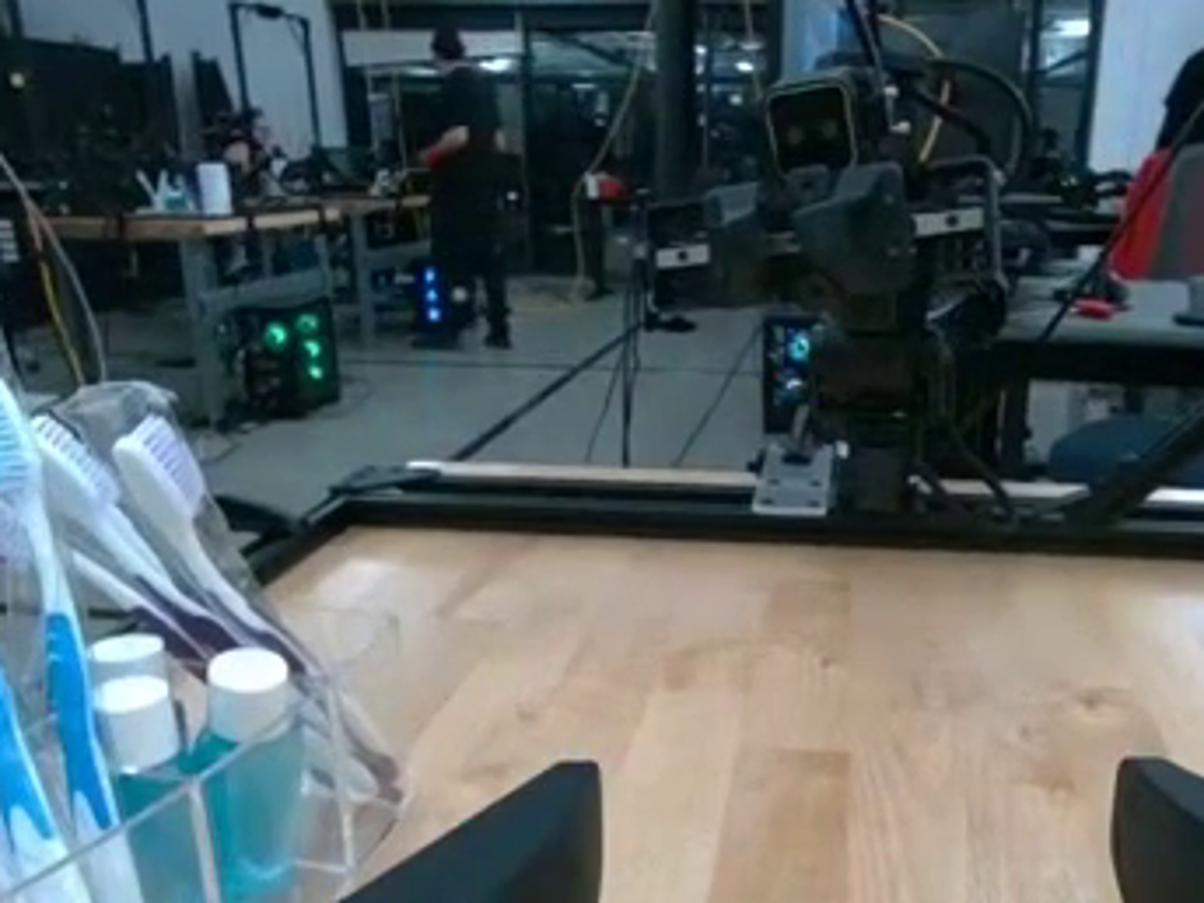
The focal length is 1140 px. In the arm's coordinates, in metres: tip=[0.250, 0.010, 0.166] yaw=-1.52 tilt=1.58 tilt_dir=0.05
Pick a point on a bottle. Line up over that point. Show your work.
Bottle: at (243, 761)
Where the gripper would land: below the image
Gap right in the image ~ -0.162 m
Gap up in the image ~ 0.205 m
Image right, in the arm's axes = (cos(yaw), sin(yaw)) = (cos(-1.52), sin(-1.52)) = (0.051, -0.999)
Image up, in the arm's axes = (-sin(yaw), cos(yaw)) = (0.999, 0.051)
Move = gap right * image right + gap up * image up = -0.162 * (0.051, -0.999) + 0.205 * (0.999, 0.051) = (0.197, 0.172) m
Target = tip + move = (0.250, 0.010) + (0.197, 0.172) = (0.447, 0.182) m
Length of the move = sqrt(0.197**2 + 0.172**2) = 0.262 m
Lined up before the move (within 0.02 m)? 0.262 >= 0.02, so no
